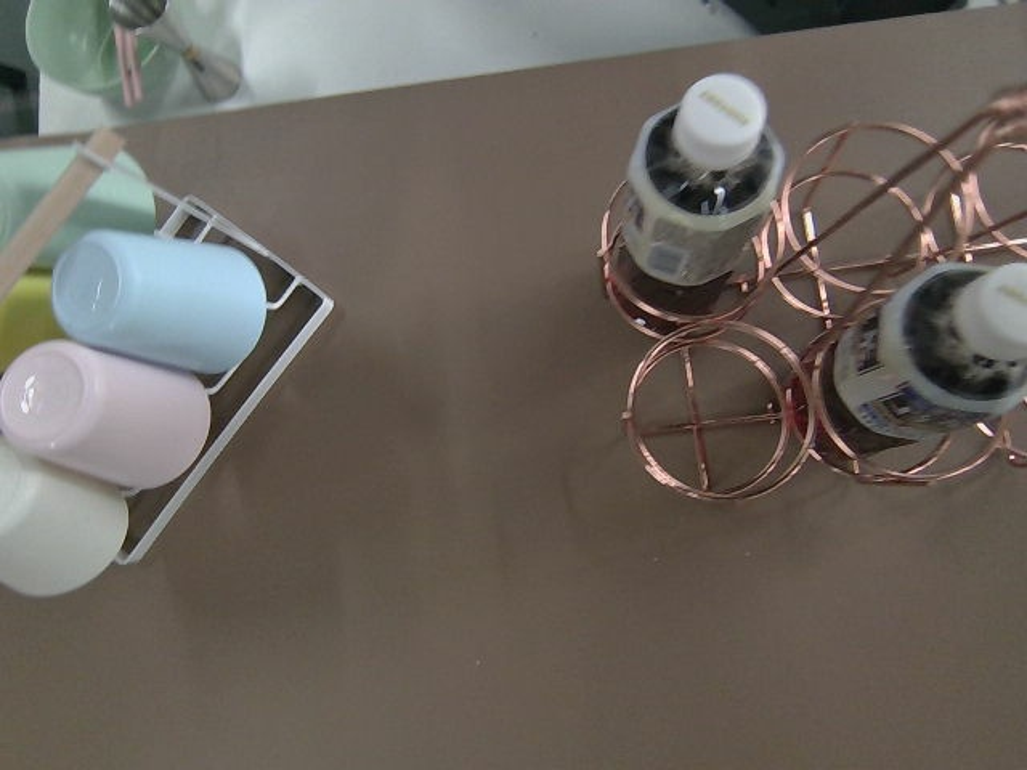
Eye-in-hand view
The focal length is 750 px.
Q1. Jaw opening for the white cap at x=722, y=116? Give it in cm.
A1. 3.5 cm

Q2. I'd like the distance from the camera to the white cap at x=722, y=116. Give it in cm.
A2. 30.8 cm

